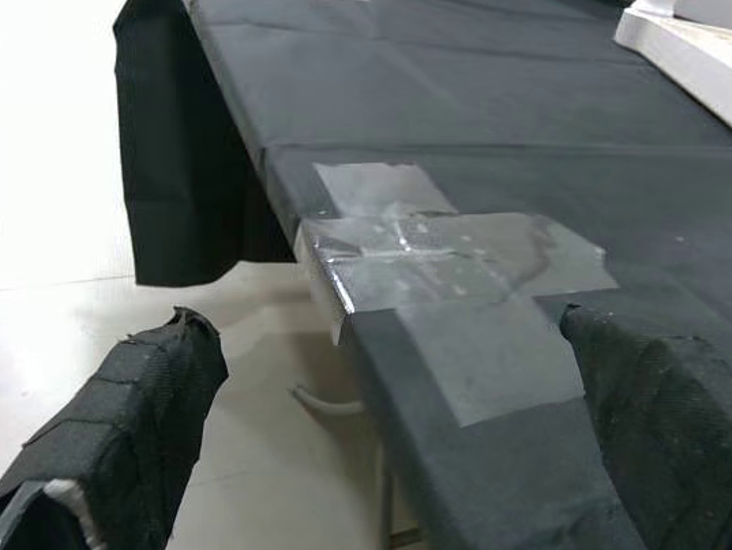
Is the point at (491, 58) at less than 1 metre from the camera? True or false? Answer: True.
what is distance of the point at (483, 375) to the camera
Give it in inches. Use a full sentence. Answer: The point at (483, 375) is at a depth of 7.0 inches.
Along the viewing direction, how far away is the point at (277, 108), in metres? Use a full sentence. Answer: Looking through the camera, the point at (277, 108) is about 0.323 metres away.
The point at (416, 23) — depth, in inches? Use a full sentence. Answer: Along the camera's viewing axis, the point at (416, 23) is 20.5 inches out.
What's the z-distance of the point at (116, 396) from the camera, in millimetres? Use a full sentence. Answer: The camera is separated from the point at (116, 396) by 71 millimetres.
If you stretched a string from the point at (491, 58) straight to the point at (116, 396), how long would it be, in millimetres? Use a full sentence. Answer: From the point at (491, 58) to the point at (116, 396) it is 471 millimetres.
